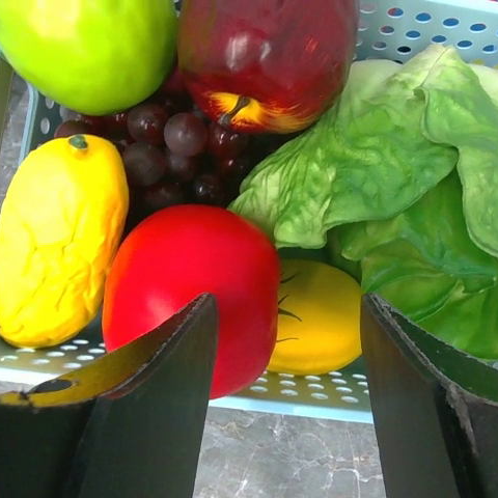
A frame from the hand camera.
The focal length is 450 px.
**Which way should the wrist camera pan, right or left, to bring the lettuce @ [406, 187] to the middle of the image? Format: JSON**
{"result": "right"}

**Which way should the camera pan to bring the lettuce @ [406, 187] to the middle of the frame: right or left? Format: JSON**
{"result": "right"}

